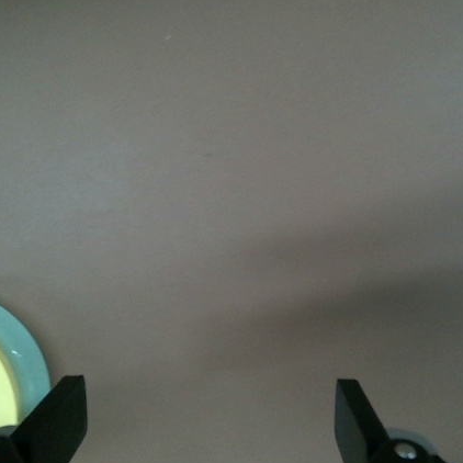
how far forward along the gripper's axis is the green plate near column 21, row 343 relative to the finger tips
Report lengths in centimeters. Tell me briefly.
18.3 cm along the approach axis.
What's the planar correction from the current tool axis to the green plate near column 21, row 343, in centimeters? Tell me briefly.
It's 17.2 cm left and 5.3 cm down.
